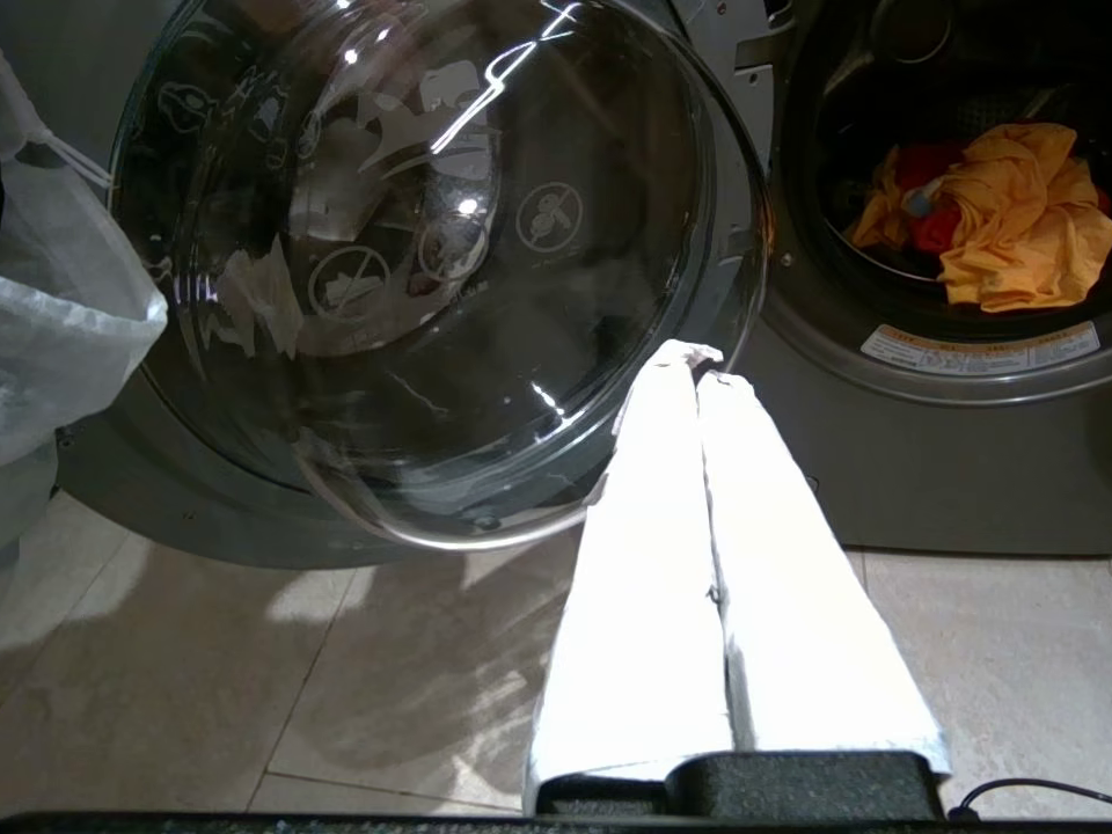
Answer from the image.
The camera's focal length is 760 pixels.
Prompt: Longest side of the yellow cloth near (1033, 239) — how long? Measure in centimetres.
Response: 20.4 cm

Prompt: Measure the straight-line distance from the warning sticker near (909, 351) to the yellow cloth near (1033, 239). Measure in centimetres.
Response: 17.8 cm

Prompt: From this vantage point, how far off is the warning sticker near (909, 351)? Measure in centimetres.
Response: 81.8 cm

